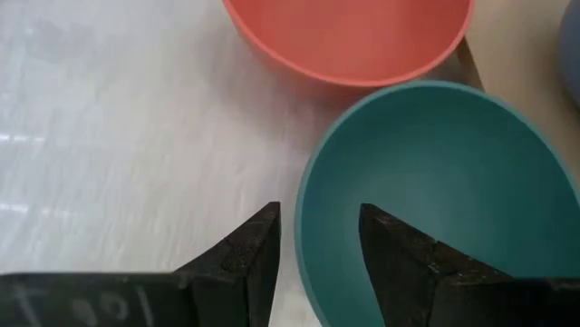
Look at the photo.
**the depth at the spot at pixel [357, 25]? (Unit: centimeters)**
Approximately 23.0 cm.

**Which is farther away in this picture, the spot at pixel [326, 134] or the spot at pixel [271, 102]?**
My answer is the spot at pixel [271, 102].

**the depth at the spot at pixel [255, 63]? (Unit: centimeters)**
That's 23.2 cm.

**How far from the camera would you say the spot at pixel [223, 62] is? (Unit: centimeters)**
23.0 cm or so.

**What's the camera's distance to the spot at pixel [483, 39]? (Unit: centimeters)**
Roughly 20.4 cm from the viewpoint.

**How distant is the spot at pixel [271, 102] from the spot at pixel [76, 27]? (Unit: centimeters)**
My estimate is 16.0 cm.

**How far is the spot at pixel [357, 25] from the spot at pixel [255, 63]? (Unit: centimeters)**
Looks like 8.6 cm.

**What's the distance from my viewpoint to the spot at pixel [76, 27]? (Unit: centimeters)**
About 22.2 cm from the camera.

